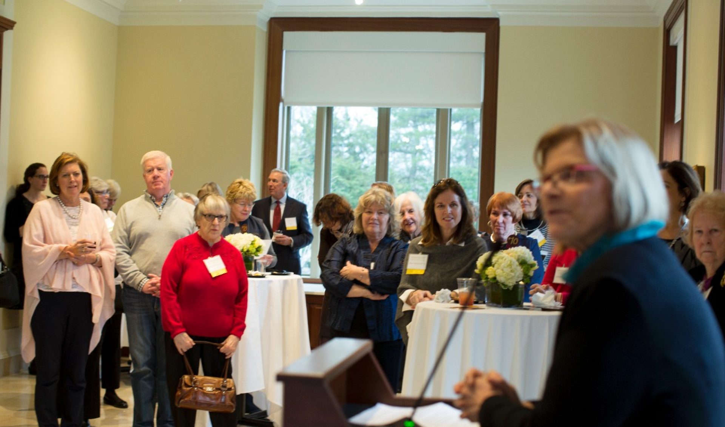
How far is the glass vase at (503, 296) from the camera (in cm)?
352.3
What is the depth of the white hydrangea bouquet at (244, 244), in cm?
459.0
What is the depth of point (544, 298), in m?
3.504
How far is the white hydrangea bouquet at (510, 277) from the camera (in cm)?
351.6
